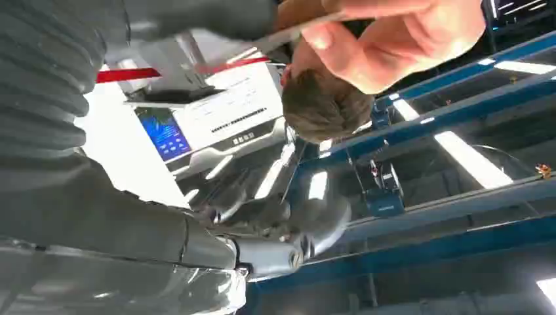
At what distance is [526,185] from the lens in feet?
6.74

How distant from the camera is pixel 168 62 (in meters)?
1.28

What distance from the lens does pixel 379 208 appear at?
2209 mm

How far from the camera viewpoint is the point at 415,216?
229.2cm

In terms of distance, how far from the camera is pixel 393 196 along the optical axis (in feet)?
7.14
